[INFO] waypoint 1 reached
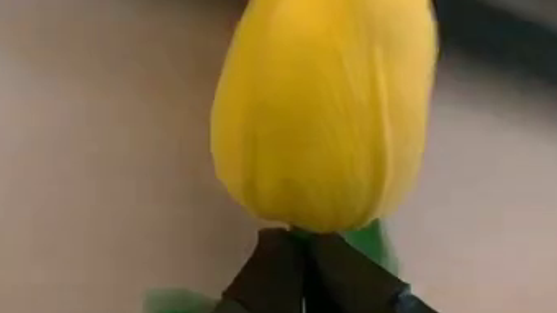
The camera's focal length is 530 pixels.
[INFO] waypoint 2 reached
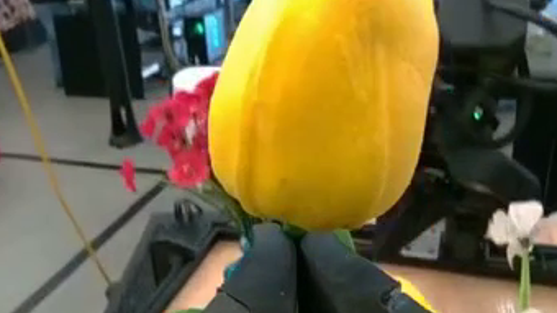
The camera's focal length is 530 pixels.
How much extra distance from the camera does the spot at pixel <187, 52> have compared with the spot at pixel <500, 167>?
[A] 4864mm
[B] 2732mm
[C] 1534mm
A
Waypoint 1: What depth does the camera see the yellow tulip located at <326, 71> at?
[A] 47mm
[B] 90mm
B
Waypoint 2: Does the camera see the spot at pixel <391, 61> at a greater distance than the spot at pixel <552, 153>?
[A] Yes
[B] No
B
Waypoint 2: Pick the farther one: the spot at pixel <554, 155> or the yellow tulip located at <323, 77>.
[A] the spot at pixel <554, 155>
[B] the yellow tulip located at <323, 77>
A
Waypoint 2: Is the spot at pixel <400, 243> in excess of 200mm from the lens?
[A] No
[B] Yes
B
